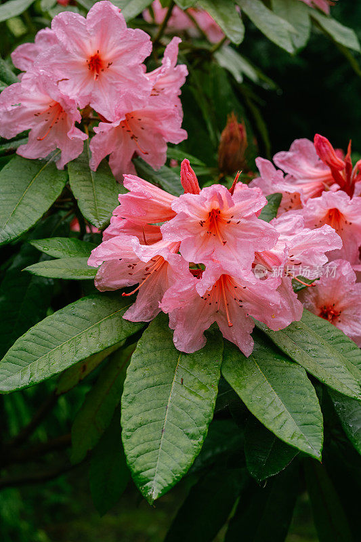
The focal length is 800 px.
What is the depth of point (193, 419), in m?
0.42
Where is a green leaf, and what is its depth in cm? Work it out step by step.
Position in the image: (166, 406)
Edge pixels: (150, 501), (166, 317)
Size in the image = sqrt((166 - 150)**2 + (501 - 317)**2) = 185 px
True size ~ 9.9 cm
Depth = focal length * true size / size in the image = 800 * 9.9 / 185 = 42.8 cm
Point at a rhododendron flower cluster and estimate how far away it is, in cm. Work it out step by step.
Position in the image: (206, 259)
Edge pixels: (102, 242), (324, 263)
Size in the image = sqrt((324 - 102)**2 + (263 - 242)**2) = 223 px
True size ~ 13.1 cm
Depth = focal length * true size / size in the image = 800 * 13.1 / 223 = 47.0 cm
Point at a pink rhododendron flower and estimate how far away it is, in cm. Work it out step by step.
Position in the image: (144, 122)
Edge pixels: (112, 171), (185, 66)
Size in the image = sqrt((185 - 112)**2 + (171 - 66)**2) = 128 px
True size ~ 9.1 cm
Depth = focal length * true size / size in the image = 800 * 9.1 / 128 = 56.9 cm
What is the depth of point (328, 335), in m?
0.49
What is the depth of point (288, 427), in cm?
42.4
